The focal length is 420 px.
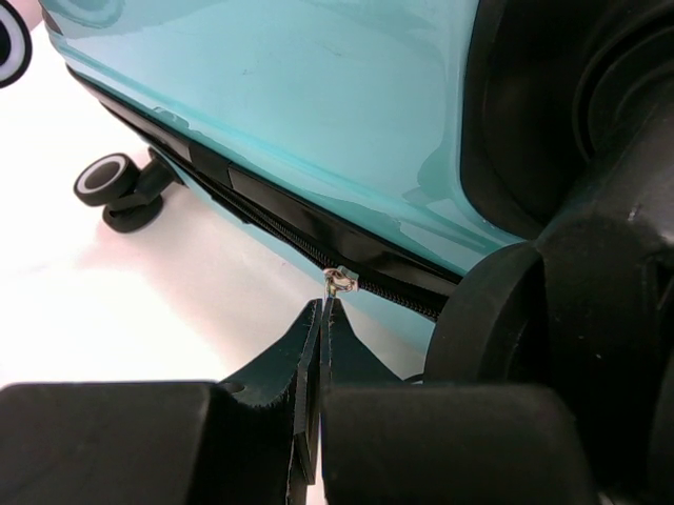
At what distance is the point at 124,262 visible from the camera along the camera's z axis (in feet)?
1.15

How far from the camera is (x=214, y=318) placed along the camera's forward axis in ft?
0.99

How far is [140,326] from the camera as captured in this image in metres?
0.31

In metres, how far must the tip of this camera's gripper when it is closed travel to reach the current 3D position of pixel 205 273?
0.20

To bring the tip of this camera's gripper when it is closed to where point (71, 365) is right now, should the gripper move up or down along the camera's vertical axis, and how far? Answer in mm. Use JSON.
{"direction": "down", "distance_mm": 56}

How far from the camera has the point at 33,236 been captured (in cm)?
39.5

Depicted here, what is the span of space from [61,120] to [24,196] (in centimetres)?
12.6

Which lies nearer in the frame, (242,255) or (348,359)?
(348,359)

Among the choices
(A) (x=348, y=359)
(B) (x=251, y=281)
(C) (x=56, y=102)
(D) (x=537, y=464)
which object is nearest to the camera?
(D) (x=537, y=464)

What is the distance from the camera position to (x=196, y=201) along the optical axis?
14.73 inches

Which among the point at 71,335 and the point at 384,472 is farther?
the point at 71,335

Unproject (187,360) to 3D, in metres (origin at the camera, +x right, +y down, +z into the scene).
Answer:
(-0.099, 0.068, 0.287)

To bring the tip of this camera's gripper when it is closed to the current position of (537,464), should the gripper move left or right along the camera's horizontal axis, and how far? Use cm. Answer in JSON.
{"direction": "right", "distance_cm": 2.1}

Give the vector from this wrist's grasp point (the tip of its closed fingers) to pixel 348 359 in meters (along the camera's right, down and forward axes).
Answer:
(0.008, 0.003, -0.056)

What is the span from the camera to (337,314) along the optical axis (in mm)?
130

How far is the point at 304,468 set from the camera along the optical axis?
0.07 meters

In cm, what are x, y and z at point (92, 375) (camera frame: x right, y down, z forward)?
(-16.9, 8.0, 29.6)

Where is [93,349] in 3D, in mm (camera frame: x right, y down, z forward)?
(-175, 65, 308)

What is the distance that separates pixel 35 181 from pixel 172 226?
20.1 cm

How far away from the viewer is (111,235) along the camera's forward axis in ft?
1.22

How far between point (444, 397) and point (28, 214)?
0.49 m

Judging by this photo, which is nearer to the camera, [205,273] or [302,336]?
[302,336]

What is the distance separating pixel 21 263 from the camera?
0.38 metres

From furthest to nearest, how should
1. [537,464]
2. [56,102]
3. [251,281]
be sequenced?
[56,102] > [251,281] > [537,464]

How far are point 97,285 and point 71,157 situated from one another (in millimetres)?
199

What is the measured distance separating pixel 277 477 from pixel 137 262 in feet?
1.06

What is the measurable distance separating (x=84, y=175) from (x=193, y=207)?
3.63 inches
